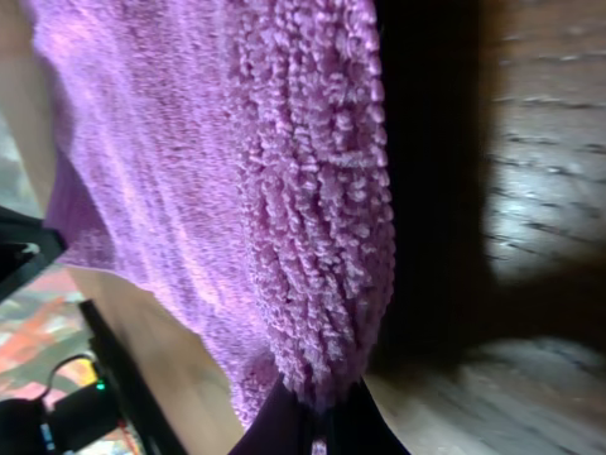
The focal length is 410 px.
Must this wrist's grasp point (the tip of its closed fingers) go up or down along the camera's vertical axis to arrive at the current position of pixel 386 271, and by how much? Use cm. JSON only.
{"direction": "up", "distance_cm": 2.7}

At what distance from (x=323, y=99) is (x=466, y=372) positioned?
0.054 m

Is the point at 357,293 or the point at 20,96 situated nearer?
the point at 357,293

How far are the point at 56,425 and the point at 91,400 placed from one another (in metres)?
0.040

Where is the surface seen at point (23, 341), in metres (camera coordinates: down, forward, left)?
(0.340, 1.231, 0.832)

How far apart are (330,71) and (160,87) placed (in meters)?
0.089

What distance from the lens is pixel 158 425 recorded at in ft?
1.382

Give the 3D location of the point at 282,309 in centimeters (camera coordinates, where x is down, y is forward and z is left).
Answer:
(1.5, 7.5, 0.4)

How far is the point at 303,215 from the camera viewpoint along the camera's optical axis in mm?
69

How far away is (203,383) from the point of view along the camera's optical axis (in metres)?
0.252

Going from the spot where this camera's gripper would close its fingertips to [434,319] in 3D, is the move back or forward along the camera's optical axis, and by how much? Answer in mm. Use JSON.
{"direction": "back", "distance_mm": 19}

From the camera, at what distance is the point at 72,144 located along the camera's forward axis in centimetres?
24.8

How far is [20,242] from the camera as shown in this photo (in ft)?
0.838

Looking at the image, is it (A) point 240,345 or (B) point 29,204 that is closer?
(A) point 240,345

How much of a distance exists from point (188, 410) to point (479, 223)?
12.23 inches

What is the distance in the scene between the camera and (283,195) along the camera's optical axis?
0.229 feet

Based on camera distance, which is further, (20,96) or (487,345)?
(20,96)

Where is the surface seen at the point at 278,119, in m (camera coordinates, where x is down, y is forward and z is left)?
(-0.018, 0.067, 0.004)

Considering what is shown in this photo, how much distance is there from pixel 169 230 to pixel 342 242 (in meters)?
0.118

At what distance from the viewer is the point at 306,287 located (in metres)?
0.072

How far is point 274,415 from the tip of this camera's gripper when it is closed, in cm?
3.3

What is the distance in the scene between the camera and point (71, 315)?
1283 mm

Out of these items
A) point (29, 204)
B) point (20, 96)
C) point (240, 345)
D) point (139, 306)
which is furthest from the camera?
point (29, 204)

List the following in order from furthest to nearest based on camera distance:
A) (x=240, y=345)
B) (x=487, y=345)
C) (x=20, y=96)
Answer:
1. (x=20, y=96)
2. (x=240, y=345)
3. (x=487, y=345)

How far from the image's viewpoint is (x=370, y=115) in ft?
0.197

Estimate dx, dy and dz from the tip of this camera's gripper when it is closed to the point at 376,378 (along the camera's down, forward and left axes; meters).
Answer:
(0.002, 0.002, -0.015)

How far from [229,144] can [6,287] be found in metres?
0.232
